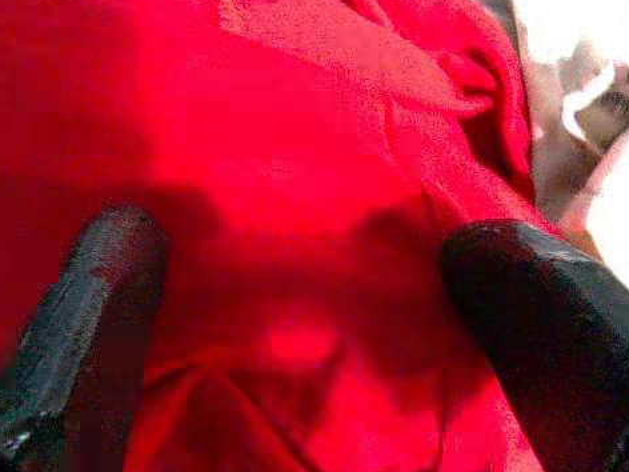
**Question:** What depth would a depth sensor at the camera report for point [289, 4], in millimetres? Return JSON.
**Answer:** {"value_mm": 121}

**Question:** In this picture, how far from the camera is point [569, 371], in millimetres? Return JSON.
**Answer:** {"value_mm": 75}

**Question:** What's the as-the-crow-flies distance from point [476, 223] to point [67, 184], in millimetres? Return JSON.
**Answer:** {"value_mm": 79}

